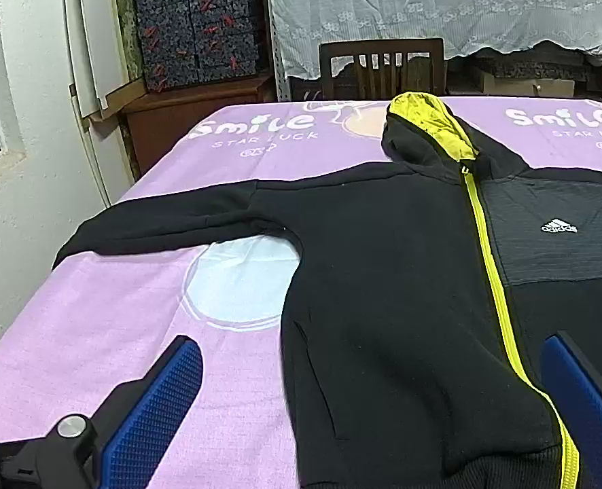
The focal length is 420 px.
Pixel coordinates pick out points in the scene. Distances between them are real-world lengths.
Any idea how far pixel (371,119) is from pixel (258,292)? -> A string stretched from pixel (371,119) to pixel (258,292) would measure 0.529 m.
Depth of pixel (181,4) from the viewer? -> Relative to the camera, pixel (181,4) sits at a depth of 1.373 m.
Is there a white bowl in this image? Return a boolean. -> False
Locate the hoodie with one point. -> (406,301)
